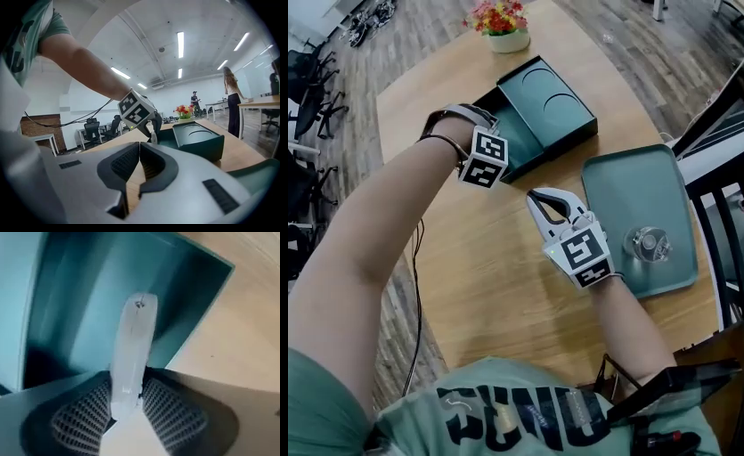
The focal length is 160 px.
1. Which one is closer up, the spot at pixel (178, 344) or the open drawer at (89, 282)?
The spot at pixel (178, 344).
2. The spot at pixel (268, 307) — depth?
16.8 centimetres.
3. How far is the open drawer at (89, 282) located from the spot at pixel (268, 307)?
22.1 centimetres.
4. How far apart, point to point, are the spot at pixel (43, 331) and the spot at pixel (178, 344)?
17.0 centimetres.
5. Which is the far one, the spot at pixel (43, 303) or the spot at pixel (43, 331)?
The spot at pixel (43, 331).
6. depth from camera for the spot at pixel (71, 299)
16.8 centimetres.
